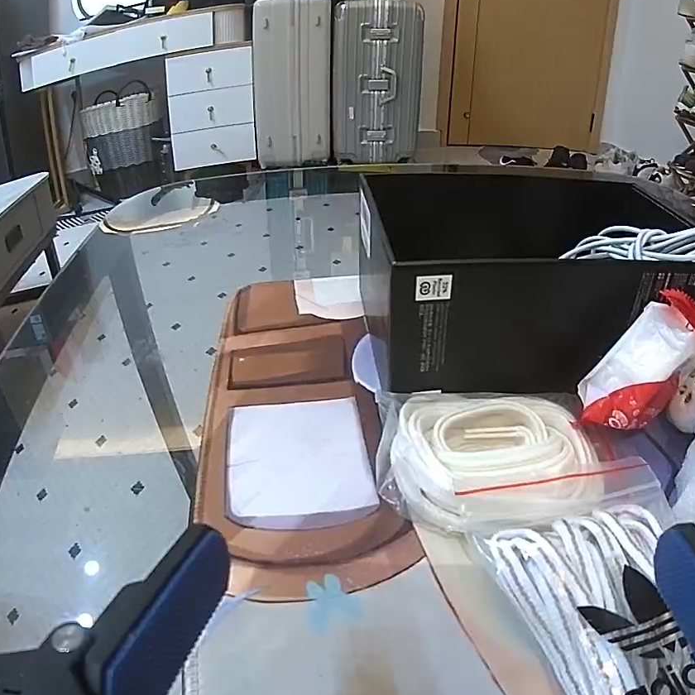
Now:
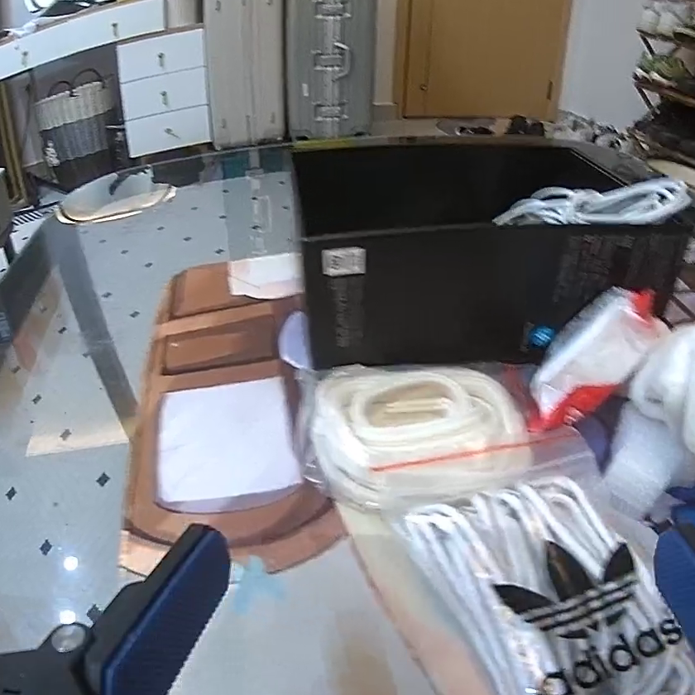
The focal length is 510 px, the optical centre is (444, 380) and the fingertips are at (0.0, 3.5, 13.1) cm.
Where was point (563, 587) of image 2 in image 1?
[640, 610]
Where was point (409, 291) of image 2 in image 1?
[488, 320]
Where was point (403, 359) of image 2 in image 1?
[480, 386]
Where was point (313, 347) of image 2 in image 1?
[392, 371]
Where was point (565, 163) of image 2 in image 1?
[628, 200]
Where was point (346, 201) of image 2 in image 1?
[424, 228]
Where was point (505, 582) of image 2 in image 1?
[587, 604]
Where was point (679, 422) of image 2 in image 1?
out of view
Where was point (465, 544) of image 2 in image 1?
[548, 569]
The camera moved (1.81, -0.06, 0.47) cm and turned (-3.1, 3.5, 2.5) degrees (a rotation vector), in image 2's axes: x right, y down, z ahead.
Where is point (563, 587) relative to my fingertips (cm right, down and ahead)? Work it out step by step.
Same point in image 1: (640, 610)
Lens distortion: too large to triangulate
Depth ~ 12.7 cm
Right of the camera ~ 3.2 cm
Down from the camera ~ 5.6 cm
From the fingertips = (right, down, depth) - fingertips = (3.2, 5.6, 12.7) - (0.0, 3.5, 13.1) = (3.2, 2.1, -0.4) cm
Would closing now pinch that exact spot? no
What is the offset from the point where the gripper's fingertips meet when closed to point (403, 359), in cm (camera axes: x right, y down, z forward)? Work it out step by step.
Same point in image 1: (480, 386)
Lens distortion: small
Corrected for the turn = (480, 386) rotated by (3.1, -3.5, -2.5) degrees = (448, 358)
Shift in x = 448 - 403 = 45 px
Pixels from centre = 448 - 444 = 4 px
Depth = (focal length * move right - pixels from centre * move ahead) / shift = (510 * 1.81 - 4 * 0.47) / 45 = (923.1 - 1.88) / 45 = 921.22 / 45 = 20.5 cm
Right of the camera = (x - centre x) * depth / focal length = (403 - 444) * 20.5 / 510 = -1.6 cm
Down from the camera = (y - centre y) * depth / focal length = (359 - 380) * 20.5 / 510 = -0.8 cm
From the fingertips = (right, down, depth) - fingertips = (-1.6, -0.8, 20.5) - (0.0, 3.5, 13.1) = (-1.6, -4.3, 7.4) cm
Would closing now pinch that exact spot? no
